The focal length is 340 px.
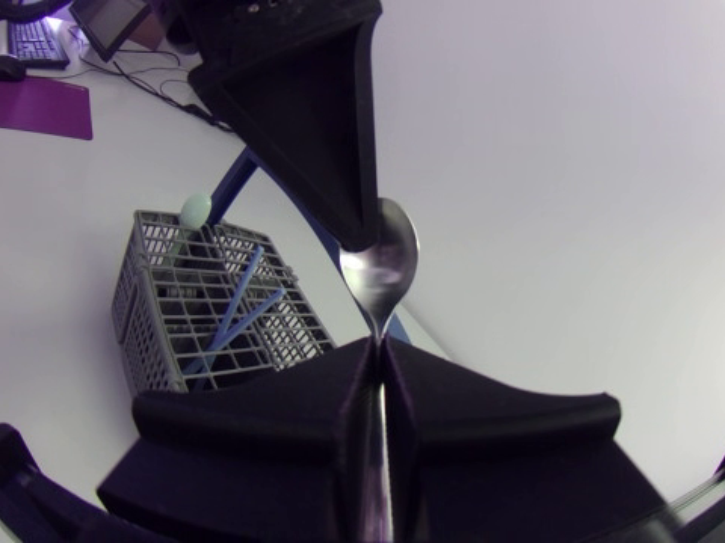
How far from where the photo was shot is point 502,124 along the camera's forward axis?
25.00 inches

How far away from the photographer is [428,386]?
0.202 ft

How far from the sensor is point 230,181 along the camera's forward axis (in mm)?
257

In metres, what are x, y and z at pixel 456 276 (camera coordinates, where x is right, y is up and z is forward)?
(0.199, -0.012, 0.709)

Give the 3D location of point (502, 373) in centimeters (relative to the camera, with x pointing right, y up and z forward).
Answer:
(29.4, -22.0, 66.6)

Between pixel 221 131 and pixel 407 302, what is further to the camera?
pixel 221 131

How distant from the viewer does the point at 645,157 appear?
19.04 inches

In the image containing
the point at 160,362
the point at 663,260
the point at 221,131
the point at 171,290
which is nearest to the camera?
the point at 160,362

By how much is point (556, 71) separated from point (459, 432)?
2.604 feet

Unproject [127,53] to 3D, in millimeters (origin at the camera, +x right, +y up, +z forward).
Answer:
(-810, 714, 777)

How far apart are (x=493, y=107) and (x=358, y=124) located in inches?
27.47

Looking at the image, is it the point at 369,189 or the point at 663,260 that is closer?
the point at 369,189

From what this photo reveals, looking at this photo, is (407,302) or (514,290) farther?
(407,302)

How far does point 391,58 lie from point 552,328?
2.441 ft

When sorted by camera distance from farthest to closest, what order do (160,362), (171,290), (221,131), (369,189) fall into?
(221,131) > (171,290) > (160,362) > (369,189)

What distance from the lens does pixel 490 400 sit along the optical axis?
0.167 feet

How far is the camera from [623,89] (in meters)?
0.49

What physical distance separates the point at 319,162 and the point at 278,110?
0.02m

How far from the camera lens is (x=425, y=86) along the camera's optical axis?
714 mm

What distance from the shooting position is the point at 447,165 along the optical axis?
704 mm

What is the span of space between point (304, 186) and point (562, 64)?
30.24 inches

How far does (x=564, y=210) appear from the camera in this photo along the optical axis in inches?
23.11

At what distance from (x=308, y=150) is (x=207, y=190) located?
0.57 m
